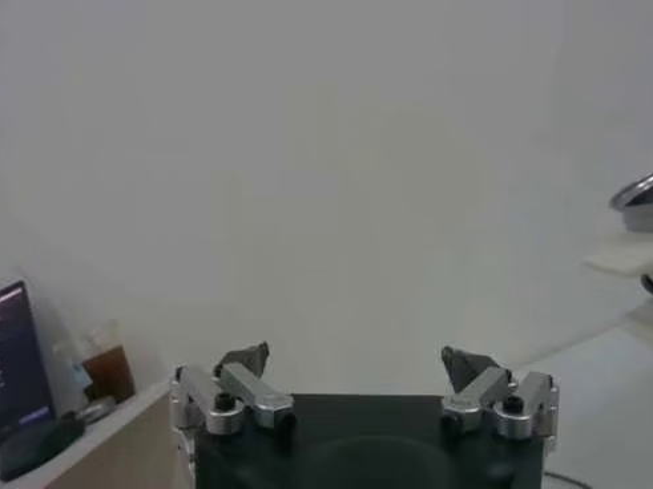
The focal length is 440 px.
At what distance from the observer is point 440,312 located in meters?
0.66

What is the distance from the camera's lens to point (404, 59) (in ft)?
2.11

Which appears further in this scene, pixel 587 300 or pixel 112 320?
pixel 112 320

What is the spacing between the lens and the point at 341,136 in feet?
2.17

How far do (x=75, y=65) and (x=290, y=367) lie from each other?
59.2cm

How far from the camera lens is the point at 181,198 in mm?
700

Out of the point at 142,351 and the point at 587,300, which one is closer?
the point at 587,300

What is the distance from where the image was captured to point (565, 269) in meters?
0.63

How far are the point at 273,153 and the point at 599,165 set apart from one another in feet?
1.57

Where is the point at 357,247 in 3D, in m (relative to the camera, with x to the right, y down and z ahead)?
(0.047, 0.005, 0.671)

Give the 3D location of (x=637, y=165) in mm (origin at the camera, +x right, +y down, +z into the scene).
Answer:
(445, -113, 606)

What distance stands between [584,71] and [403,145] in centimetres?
27.5

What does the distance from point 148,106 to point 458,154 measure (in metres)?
0.49

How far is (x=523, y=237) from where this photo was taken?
25.12 inches

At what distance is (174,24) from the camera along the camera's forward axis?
0.68 metres

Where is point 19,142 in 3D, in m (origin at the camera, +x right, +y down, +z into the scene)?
(-0.505, -0.167, 0.729)

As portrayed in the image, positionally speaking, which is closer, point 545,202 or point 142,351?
point 545,202

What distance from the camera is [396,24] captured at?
64.2 centimetres

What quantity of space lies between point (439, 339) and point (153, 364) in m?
0.47

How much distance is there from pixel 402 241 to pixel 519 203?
0.590 ft

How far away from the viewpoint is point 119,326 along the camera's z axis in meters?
0.73
